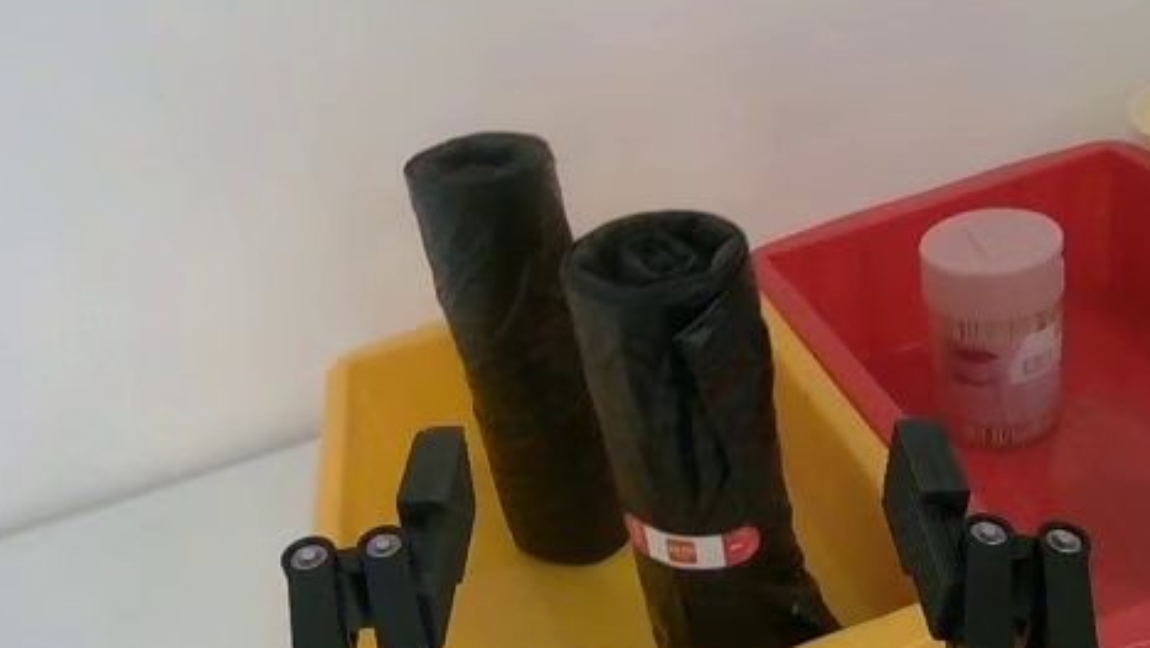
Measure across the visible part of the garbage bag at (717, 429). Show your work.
True size: about 3.9 cm
Edge pixels: (609, 456), (777, 415)
Size in pixels = sqrt((777 - 609)^2 + (456 - 415)^2) = 173 px
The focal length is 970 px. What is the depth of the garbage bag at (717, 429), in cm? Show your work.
Distance = focal length * true size / size in pixels = 970 * 3.9 / 173 = 21.9 cm
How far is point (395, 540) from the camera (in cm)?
15.2
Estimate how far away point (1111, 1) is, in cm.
51.1
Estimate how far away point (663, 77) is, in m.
0.473
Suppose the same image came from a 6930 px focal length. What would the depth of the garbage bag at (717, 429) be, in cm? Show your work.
Distance = focal length * true size / size in pixels = 6930 * 3.9 / 173 = 156.2 cm
